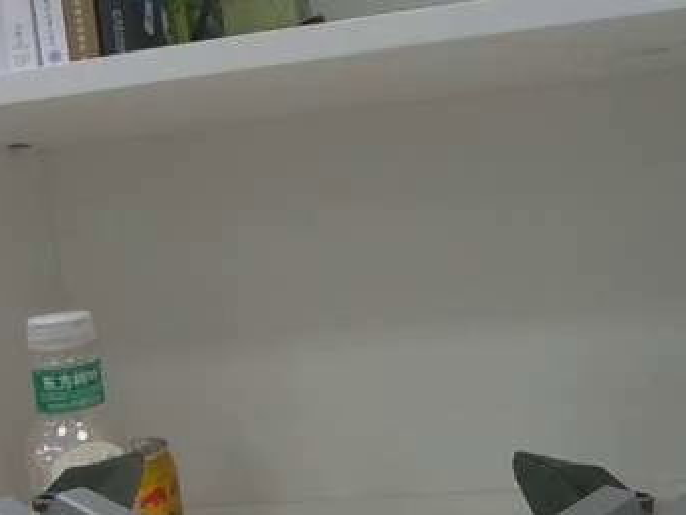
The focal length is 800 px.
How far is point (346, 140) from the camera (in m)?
0.645
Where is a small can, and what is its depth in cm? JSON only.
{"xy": [158, 485], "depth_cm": 55.8}
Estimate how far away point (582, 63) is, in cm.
51.7
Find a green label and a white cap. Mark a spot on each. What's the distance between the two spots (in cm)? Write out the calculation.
Green label: at (69, 386), depth ≈ 47.4 cm
White cap: at (59, 330), depth ≈ 47.7 cm
Difference across the image ≈ 3.4 cm
Depth difference = 47.7 − 47.4 = 0.3 cm
Distance = √(difference across the image² + depth difference²) = √(3.4² + 0.3²) = 3.4 cm
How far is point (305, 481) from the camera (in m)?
0.685
